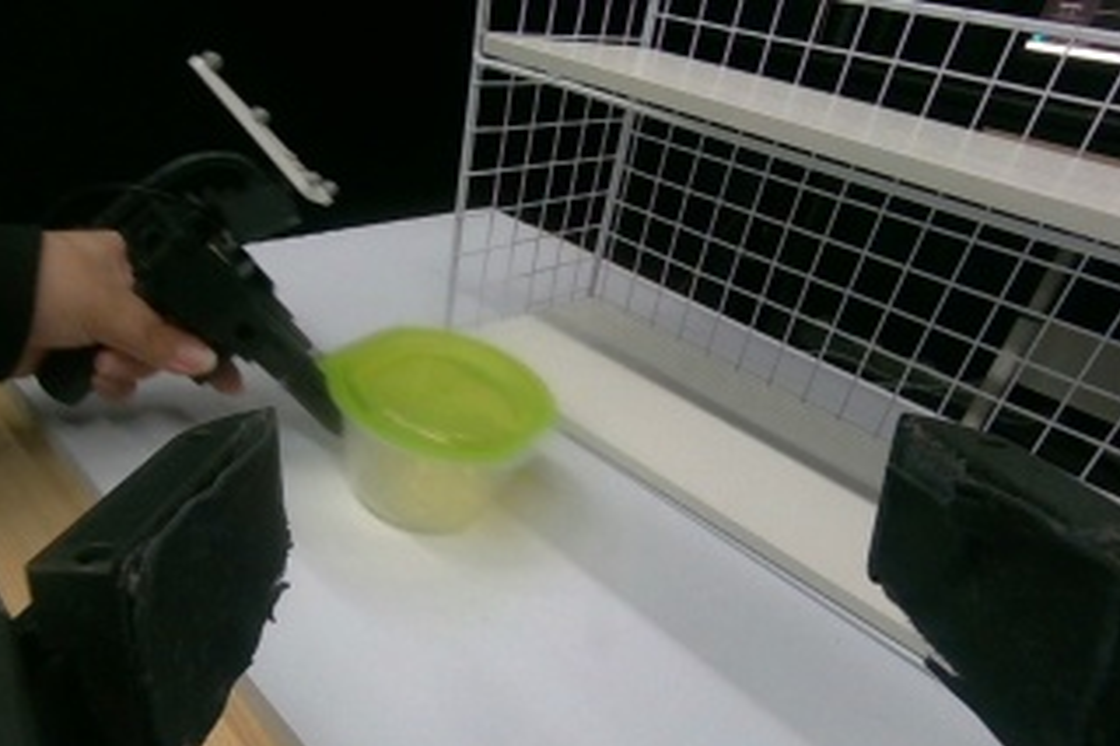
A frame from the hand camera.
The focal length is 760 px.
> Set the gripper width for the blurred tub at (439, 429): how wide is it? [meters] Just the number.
0.099
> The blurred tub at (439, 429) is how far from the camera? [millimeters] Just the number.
339
